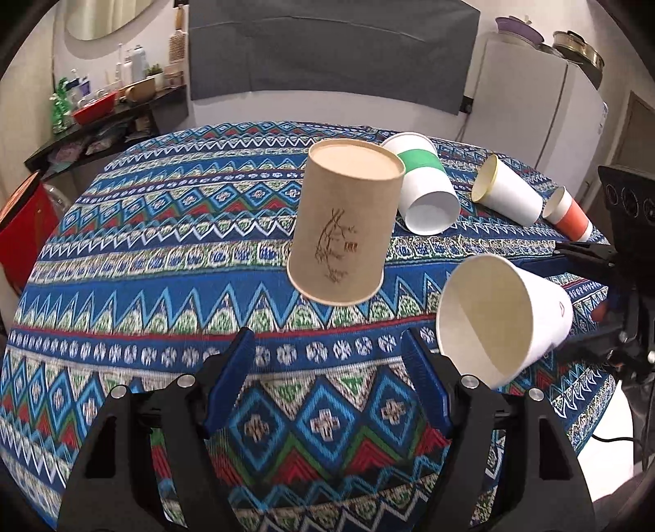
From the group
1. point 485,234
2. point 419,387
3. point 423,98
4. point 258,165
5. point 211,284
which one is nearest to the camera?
point 419,387

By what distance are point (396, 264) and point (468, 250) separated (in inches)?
3.28

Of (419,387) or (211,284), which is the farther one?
(211,284)

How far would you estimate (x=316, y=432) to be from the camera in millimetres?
105

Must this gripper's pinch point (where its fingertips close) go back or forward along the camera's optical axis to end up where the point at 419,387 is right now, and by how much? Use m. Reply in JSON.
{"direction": "back", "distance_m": 0.042}

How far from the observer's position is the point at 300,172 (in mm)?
279

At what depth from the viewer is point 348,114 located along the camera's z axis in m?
0.88

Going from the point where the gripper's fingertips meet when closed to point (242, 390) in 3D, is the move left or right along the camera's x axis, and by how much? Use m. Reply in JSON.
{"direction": "left", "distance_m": 0.044}

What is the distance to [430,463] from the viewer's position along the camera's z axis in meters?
0.09

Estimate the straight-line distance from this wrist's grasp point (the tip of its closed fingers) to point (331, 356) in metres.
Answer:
0.02

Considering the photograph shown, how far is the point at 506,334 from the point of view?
101 millimetres

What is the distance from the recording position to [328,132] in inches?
15.63

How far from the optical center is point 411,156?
20.6 cm

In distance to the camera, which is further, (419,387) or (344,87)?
(344,87)

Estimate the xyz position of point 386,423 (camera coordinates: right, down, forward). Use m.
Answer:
(0.031, 0.081, 0.111)

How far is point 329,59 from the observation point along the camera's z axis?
2.256 feet

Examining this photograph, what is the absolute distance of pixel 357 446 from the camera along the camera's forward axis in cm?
10.1

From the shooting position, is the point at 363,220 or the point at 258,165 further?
the point at 258,165

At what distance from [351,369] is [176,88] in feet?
3.15

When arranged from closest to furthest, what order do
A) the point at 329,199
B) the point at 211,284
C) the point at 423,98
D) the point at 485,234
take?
the point at 329,199 < the point at 211,284 < the point at 485,234 < the point at 423,98

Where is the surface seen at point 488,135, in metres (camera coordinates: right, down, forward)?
(0.729, -0.592, 0.851)

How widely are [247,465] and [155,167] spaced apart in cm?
36.1

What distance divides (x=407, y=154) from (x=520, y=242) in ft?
0.60

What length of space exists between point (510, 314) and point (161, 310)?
0.20 m

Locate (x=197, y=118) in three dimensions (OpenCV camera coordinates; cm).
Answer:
(-49.6, -57.0, 74.9)

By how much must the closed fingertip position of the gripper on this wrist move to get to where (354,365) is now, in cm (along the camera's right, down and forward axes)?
(1.6, 2.0, 0.2)

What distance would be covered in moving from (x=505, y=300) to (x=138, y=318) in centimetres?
21.8
